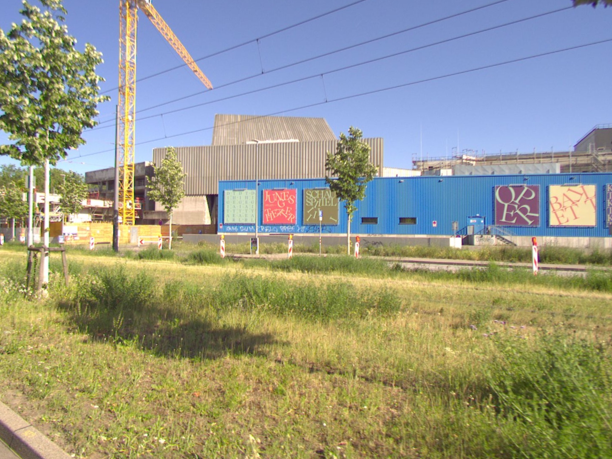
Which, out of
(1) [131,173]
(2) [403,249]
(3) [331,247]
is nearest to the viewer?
(2) [403,249]

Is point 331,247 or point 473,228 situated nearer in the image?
point 331,247

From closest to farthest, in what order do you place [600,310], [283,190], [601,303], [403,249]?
1. [600,310]
2. [601,303]
3. [403,249]
4. [283,190]

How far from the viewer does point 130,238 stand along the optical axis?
190 ft

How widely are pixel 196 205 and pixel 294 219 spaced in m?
30.0

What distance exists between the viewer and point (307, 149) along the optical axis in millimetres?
73378

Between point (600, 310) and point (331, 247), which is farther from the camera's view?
point (331, 247)

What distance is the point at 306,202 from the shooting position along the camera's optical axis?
53265 mm

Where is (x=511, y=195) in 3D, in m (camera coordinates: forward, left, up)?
(49.49, -22.57, 3.70)

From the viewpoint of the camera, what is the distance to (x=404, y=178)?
5144cm

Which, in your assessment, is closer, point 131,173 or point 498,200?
point 498,200

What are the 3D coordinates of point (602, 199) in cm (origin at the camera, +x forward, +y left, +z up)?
(4814, -3093, 311)

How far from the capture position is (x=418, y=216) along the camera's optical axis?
51.1m

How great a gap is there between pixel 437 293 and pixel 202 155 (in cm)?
7179

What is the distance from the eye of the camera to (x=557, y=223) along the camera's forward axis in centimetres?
4874

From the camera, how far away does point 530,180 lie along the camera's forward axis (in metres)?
49.3

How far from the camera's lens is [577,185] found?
48.6 m

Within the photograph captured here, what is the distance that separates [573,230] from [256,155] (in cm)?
4737

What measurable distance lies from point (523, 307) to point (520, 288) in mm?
2866

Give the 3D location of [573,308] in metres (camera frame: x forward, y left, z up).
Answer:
(8.58, -4.98, -1.44)

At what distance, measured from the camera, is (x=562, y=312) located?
8.41 metres

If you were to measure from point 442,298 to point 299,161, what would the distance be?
65.2 m

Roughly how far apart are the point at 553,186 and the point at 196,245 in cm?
3881
